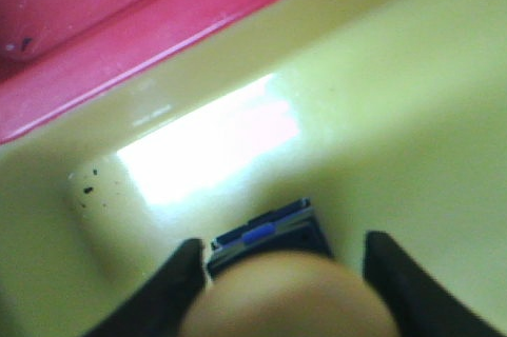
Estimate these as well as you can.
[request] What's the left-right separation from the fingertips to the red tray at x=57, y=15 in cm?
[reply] It's 7.2 cm left.
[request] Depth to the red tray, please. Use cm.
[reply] Maybe 15.9 cm.
